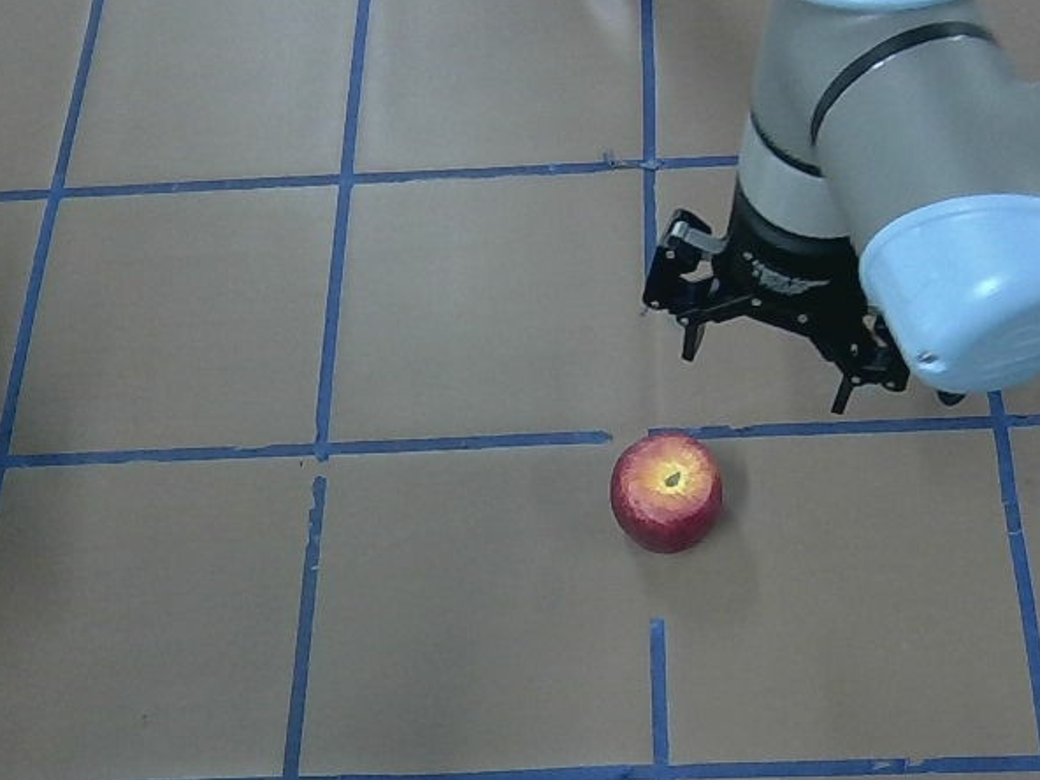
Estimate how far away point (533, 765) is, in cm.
79.3
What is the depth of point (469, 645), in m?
0.828
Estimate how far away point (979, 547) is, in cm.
83.6
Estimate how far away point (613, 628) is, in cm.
82.5
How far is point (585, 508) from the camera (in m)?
0.863
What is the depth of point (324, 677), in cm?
82.6
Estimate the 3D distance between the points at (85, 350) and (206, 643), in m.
0.266
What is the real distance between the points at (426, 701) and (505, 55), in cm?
55.1
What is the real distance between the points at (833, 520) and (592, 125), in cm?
38.8
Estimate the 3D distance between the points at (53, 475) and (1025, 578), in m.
0.695
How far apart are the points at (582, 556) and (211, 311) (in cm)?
35.6
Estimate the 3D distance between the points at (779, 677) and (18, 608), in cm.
53.0
